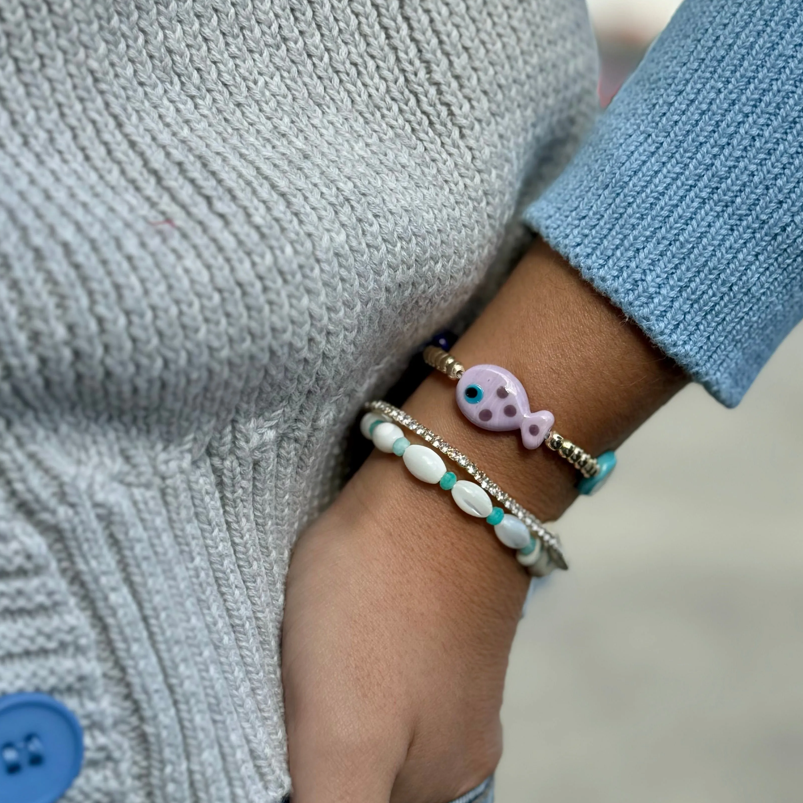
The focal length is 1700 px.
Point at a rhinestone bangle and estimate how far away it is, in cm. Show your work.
Location: (474, 475)
Opposite edges: (371, 399), (565, 558)
Span in the image = √((565 - 371)² + (558 - 399)²) = 251 px
True span ≈ 5.2 cm
Distance from the camera = focal length · true span / span in the image = 1700 · 5.2 / 251 = 35.2 cm
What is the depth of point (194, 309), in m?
0.30
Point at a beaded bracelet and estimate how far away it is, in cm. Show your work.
Location: (462, 490)
Opposite edges: (367, 407), (565, 568)
Span in the image = √((565 - 367)² + (568 - 407)²) = 255 px
True span ≈ 5.3 cm
Distance from the camera = focal length · true span / span in the image = 1700 · 5.3 / 255 = 35.3 cm
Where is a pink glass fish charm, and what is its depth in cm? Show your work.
Location: (501, 404)
Opposite edges: (461, 378), (547, 435)
Span in the image = √((547 - 461)² + (435 - 378)²) = 103 px
True span ≈ 2.1 cm
Distance from the camera = focal length · true span / span in the image = 1700 · 2.1 / 103 = 34.7 cm
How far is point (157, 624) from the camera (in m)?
0.31
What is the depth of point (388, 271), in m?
0.33
